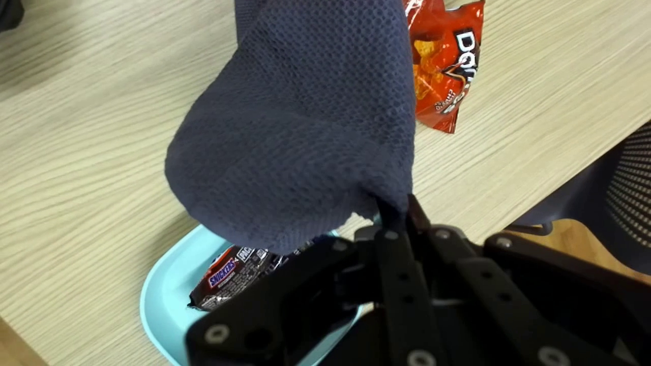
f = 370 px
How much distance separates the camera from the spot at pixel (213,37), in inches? It's about 12.9 in away.
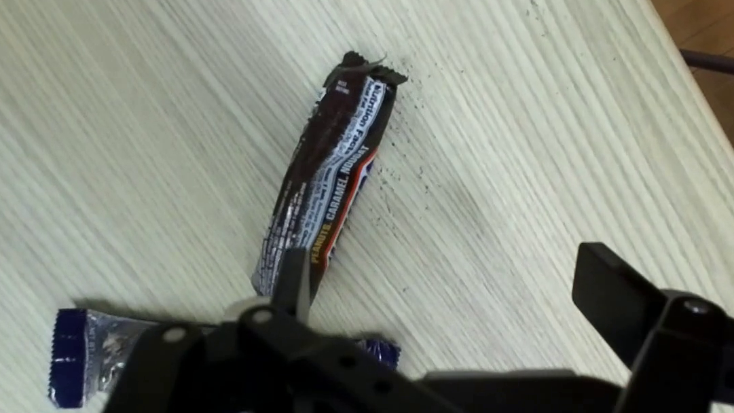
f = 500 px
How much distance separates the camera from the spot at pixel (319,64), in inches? It's about 9.1 in away.
